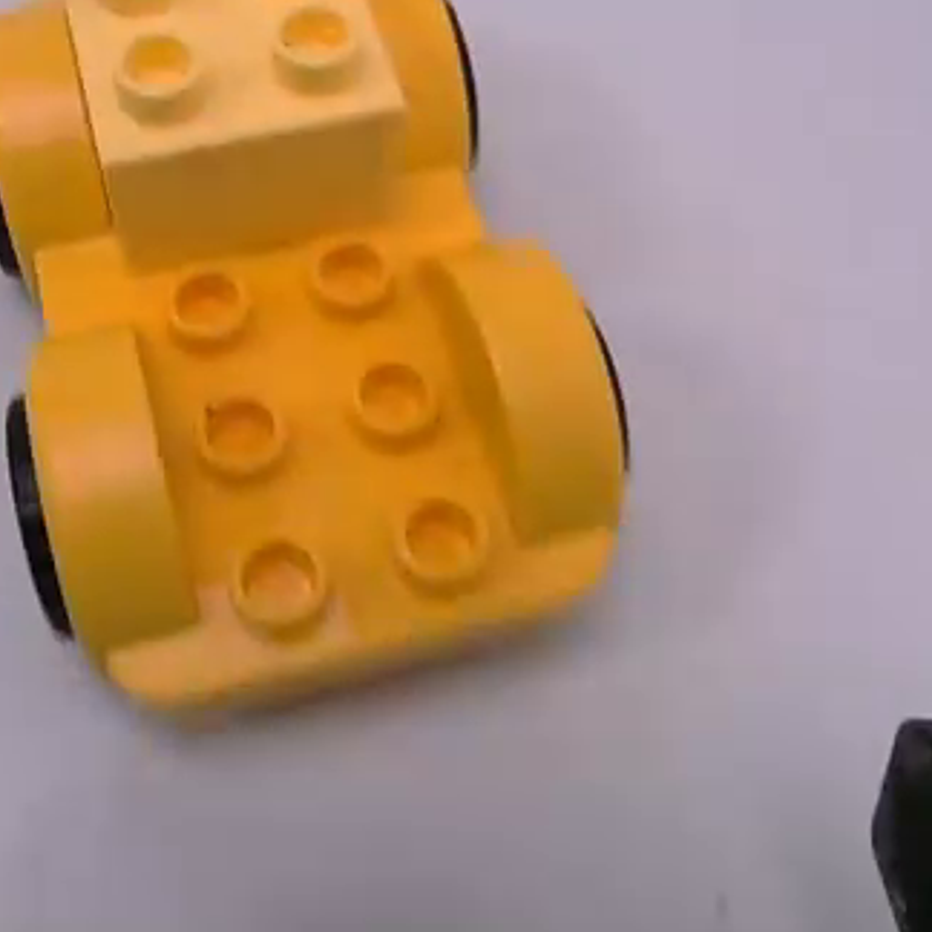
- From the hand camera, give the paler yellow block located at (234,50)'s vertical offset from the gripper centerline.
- 5.2 cm up
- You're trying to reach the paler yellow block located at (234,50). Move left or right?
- Left
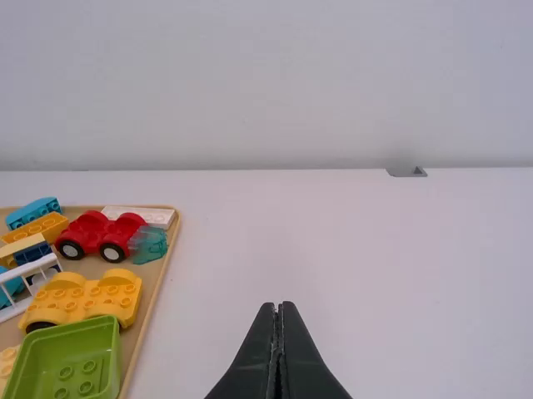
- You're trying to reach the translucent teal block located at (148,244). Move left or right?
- Left
